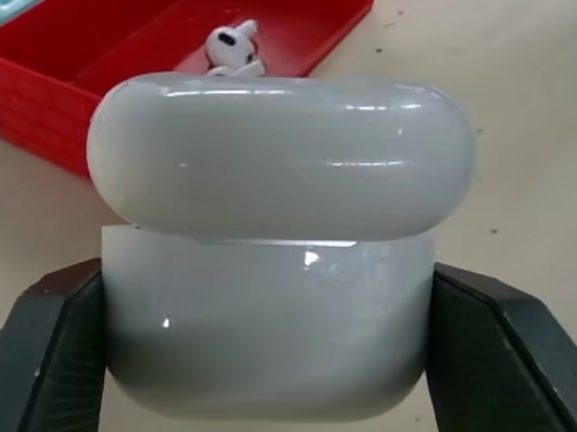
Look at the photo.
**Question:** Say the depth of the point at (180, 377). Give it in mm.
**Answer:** 78mm

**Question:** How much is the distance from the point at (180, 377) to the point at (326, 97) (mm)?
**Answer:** 42mm

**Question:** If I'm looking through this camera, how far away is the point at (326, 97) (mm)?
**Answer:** 76mm

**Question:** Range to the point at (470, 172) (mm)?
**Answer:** 80mm

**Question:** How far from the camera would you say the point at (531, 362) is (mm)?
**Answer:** 67mm

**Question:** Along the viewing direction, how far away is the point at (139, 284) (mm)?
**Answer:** 80mm

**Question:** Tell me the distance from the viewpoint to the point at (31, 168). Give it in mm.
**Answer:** 192mm

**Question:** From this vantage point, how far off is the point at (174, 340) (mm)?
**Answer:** 78mm

